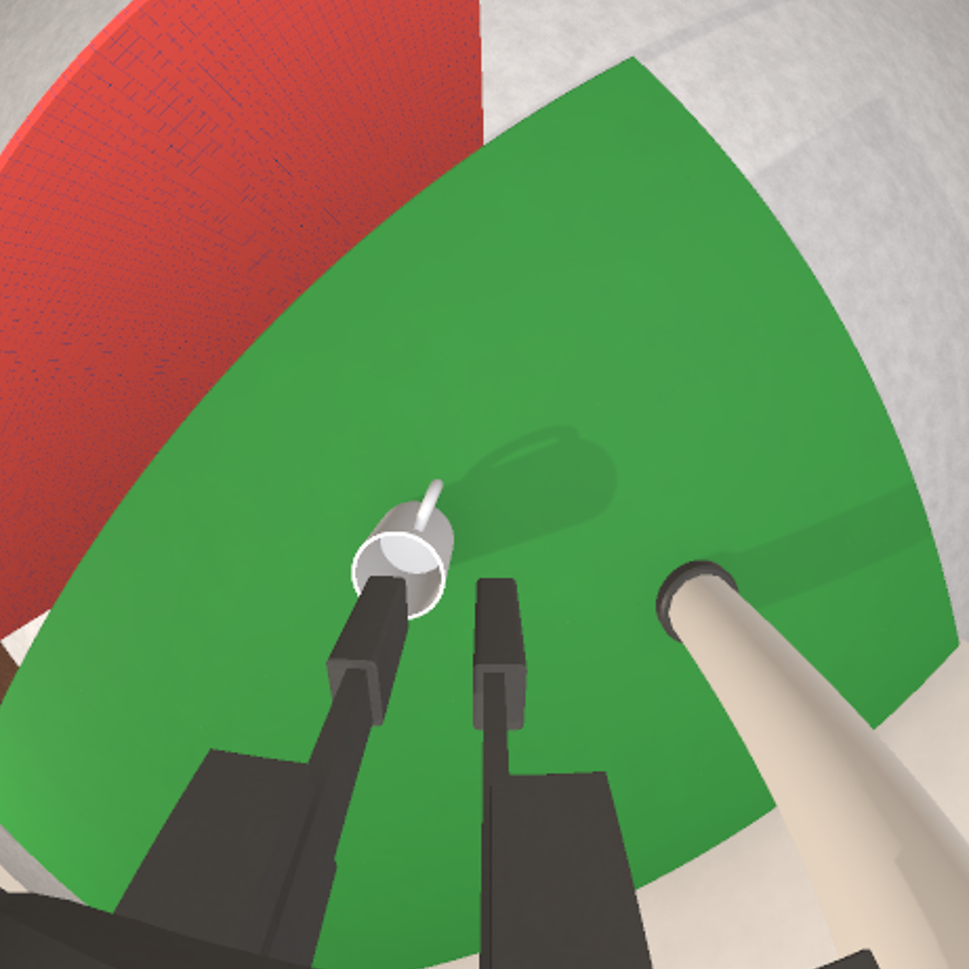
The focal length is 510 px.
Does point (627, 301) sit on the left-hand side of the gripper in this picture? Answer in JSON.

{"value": false}

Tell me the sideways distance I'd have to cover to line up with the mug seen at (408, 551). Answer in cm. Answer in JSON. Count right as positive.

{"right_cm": -6.4}

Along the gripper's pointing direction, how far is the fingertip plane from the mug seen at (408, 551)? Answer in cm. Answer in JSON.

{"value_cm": 35.2}

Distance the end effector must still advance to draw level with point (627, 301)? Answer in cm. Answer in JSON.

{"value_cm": 36.8}

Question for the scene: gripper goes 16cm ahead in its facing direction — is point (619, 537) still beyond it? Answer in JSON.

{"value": true}

